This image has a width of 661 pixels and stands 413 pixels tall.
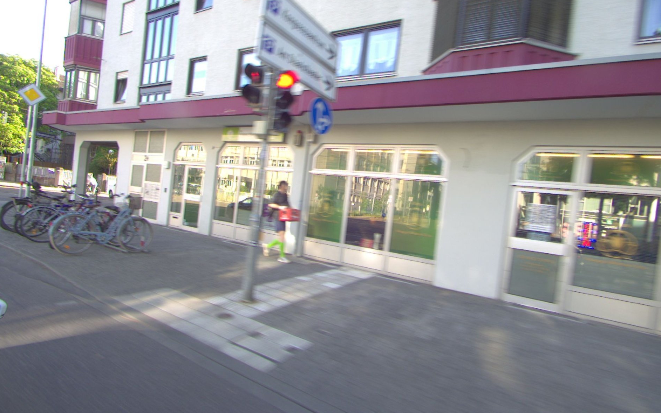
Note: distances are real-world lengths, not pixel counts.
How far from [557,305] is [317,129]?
5258 mm

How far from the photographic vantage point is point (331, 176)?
891cm

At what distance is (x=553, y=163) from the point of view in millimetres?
6368

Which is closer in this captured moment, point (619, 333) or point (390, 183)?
point (619, 333)

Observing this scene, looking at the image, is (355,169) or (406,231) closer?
(406,231)

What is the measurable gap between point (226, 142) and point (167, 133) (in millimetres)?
3096

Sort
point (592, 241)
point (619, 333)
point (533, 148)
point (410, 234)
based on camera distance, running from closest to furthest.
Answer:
point (619, 333) → point (592, 241) → point (533, 148) → point (410, 234)

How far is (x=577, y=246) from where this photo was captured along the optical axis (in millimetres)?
6078

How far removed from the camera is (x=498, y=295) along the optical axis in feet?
21.8

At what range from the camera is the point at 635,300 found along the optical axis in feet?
18.6

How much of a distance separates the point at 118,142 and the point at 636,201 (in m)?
17.3

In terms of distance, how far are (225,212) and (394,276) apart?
9.16m

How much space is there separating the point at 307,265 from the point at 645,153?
256 inches

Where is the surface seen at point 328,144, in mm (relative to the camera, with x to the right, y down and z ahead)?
(-48, -1538, 8962)

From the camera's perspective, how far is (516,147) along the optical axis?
6.64m

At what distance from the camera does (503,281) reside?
6.67 m

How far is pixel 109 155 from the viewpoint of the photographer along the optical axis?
41.7 m

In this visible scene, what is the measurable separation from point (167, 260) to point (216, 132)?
540 centimetres

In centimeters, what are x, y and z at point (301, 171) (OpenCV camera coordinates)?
(-77, -90, 926)

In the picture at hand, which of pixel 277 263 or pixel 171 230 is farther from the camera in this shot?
pixel 171 230

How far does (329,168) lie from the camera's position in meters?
8.96

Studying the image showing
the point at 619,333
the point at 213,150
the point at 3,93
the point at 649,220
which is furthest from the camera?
the point at 3,93

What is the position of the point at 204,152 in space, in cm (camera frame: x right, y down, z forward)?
(-491, -202, 1349)
